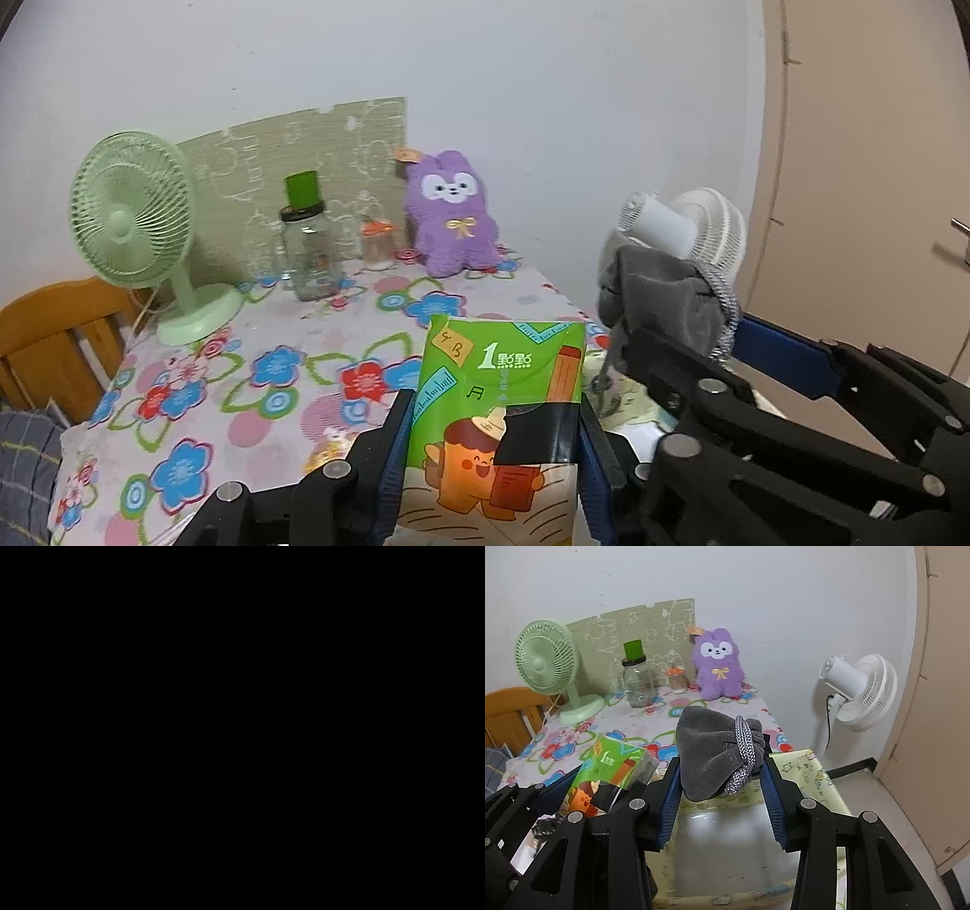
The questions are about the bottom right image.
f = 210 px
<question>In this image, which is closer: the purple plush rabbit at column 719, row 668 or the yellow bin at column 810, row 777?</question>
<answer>The yellow bin.</answer>
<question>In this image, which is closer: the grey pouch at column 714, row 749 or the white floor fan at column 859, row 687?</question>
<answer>The grey pouch.</answer>
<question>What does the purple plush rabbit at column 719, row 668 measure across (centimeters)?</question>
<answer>12.5 centimeters.</answer>
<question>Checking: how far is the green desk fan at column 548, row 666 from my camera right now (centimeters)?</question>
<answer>39.6 centimeters.</answer>
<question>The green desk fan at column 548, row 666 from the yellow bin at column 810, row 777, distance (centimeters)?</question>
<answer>60.0 centimeters.</answer>
